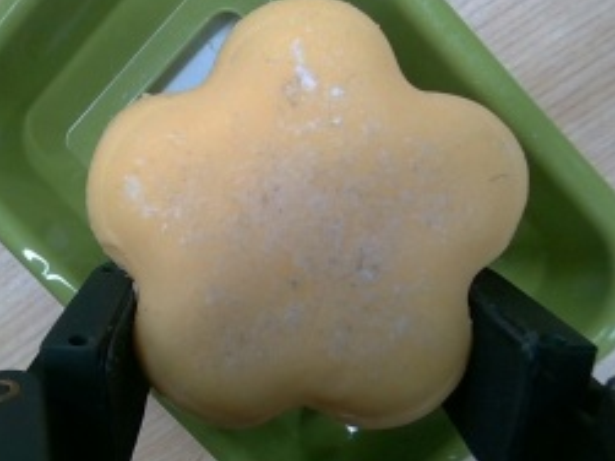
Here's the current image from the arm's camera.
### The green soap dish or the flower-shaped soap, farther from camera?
green soap dish

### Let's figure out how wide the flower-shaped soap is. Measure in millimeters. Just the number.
63

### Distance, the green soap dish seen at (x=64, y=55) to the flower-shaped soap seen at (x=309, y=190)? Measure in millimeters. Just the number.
78

